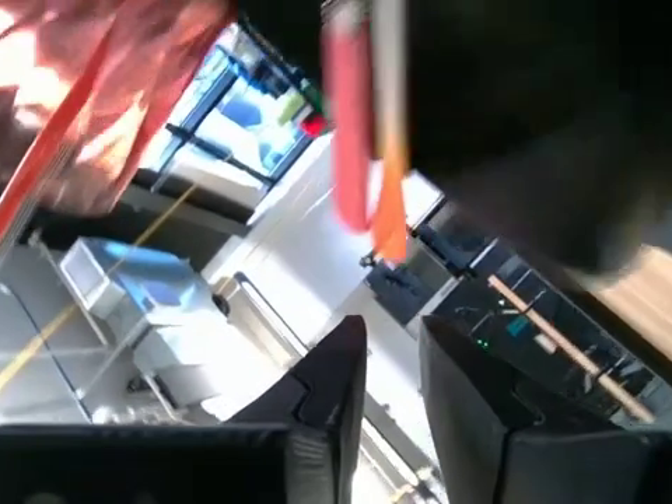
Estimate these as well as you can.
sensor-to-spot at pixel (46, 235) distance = 3.88 m.
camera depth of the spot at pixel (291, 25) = 0.15 m.
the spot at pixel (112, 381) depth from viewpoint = 3.37 m.
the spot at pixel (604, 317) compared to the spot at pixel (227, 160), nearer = The spot at pixel (604, 317).
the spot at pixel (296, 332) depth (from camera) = 4.40 m.
